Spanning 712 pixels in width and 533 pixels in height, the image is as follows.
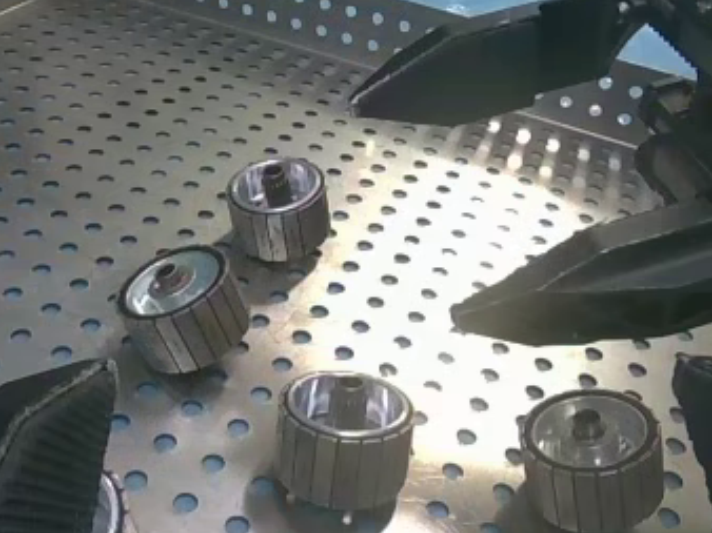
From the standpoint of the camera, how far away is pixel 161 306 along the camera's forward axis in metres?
0.233

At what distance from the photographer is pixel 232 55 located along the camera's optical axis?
432 millimetres

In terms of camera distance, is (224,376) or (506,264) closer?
(224,376)

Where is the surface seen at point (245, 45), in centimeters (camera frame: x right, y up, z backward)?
(-6.0, 11.7, -44.4)

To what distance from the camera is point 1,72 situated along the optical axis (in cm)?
38.9

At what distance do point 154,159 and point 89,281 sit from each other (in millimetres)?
86

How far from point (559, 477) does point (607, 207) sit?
18.1cm

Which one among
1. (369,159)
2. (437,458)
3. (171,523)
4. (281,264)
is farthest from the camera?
(369,159)

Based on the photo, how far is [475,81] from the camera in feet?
0.735

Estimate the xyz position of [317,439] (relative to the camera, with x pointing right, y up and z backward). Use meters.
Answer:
(-0.010, -0.042, -0.199)

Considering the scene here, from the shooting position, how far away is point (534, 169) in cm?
37.6

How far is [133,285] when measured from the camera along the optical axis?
24.3 cm

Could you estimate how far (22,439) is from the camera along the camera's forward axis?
0.073 meters

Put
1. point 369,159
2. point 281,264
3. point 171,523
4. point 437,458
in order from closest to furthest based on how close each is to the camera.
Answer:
point 171,523 < point 437,458 < point 281,264 < point 369,159

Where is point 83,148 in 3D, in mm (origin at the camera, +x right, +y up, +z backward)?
(-115, 49, -344)

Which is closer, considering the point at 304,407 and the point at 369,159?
the point at 304,407

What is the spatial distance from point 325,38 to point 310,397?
0.273 m

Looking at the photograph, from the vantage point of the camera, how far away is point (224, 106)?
388mm

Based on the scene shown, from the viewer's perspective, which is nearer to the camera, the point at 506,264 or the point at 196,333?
the point at 196,333

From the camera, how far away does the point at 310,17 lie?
17.38 inches

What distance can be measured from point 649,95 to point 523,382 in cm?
9.4

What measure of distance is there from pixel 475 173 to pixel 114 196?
0.502 ft

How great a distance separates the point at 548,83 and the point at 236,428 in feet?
0.422
